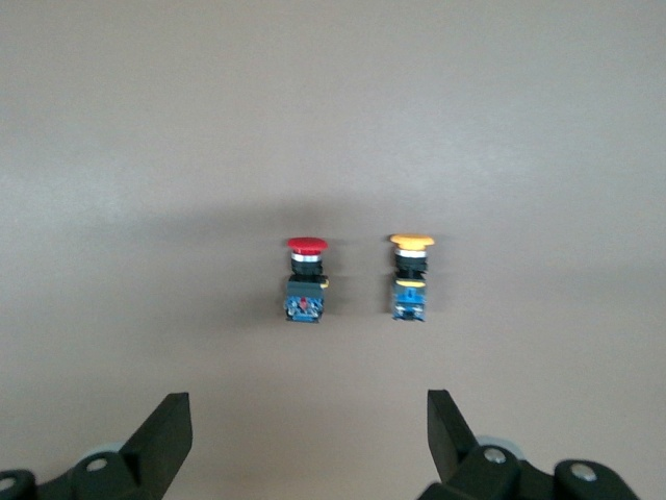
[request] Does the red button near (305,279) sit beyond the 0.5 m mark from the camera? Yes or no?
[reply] No.
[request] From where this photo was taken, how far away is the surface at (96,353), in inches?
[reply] ~17.0 in.
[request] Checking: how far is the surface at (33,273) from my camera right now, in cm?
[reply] ~42.3 cm.
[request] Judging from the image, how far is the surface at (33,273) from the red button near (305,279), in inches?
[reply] ~11.6 in.
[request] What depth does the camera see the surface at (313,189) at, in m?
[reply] ~0.387 m.
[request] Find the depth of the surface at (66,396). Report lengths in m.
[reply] ~0.443 m.
